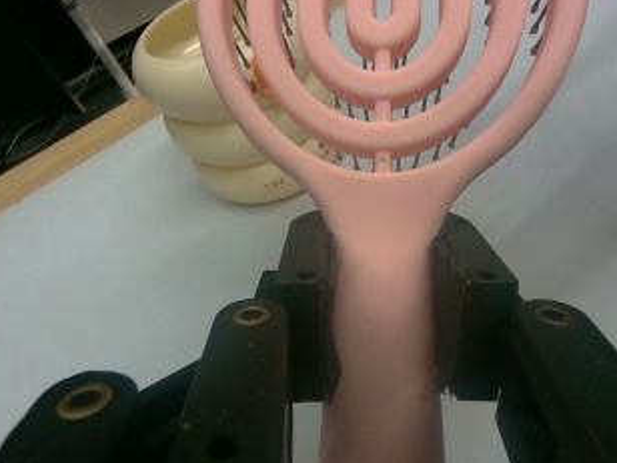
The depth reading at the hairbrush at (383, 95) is 77 millimetres.
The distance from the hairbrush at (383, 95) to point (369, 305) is 38 millimetres.
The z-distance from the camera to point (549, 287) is 192 millimetres.
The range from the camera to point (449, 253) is 74 millimetres.
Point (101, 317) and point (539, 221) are 247 millimetres apart.
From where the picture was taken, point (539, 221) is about 214 millimetres away.
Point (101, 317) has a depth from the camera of 258 millimetres.
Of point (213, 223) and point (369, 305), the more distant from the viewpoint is point (213, 223).
